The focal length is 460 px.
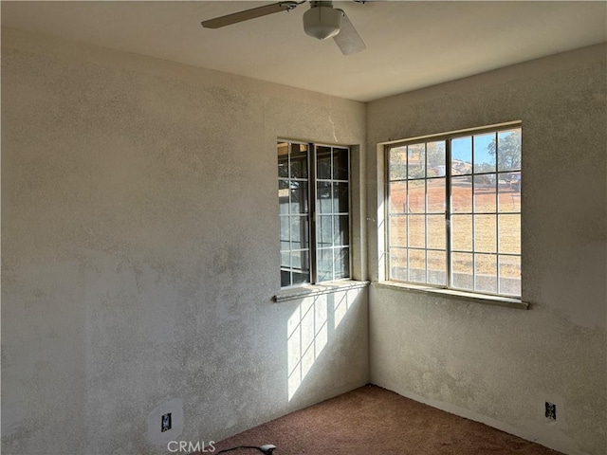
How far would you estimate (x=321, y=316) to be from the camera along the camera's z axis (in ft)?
12.5

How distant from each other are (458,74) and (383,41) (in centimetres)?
98

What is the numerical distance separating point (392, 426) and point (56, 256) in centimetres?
256

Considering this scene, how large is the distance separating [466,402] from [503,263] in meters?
1.10

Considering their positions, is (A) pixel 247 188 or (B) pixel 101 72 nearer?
(B) pixel 101 72

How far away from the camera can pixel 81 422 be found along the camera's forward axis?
103 inches

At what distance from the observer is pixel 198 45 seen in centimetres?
266

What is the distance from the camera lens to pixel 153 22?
2322 millimetres

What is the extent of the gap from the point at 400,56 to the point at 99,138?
190 centimetres

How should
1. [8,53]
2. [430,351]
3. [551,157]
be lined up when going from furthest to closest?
[430,351], [551,157], [8,53]

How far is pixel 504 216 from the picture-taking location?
333cm

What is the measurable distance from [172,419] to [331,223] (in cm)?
200

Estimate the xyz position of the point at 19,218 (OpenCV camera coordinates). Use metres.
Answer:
(-1.49, -0.05, 2.41)

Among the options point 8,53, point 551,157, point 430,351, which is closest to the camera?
point 8,53

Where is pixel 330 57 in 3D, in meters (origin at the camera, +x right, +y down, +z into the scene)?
(0.17, -1.08, 2.90)

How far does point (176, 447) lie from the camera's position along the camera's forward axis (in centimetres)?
299

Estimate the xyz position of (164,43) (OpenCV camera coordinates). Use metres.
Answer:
(-0.79, -1.05, 2.61)

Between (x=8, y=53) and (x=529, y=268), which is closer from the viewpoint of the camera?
(x=8, y=53)

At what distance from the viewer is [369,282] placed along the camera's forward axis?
4.17 meters

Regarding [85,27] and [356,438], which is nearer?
[85,27]

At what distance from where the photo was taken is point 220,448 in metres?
3.10

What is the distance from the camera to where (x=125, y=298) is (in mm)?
2777

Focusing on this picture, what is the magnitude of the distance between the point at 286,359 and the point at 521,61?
271cm
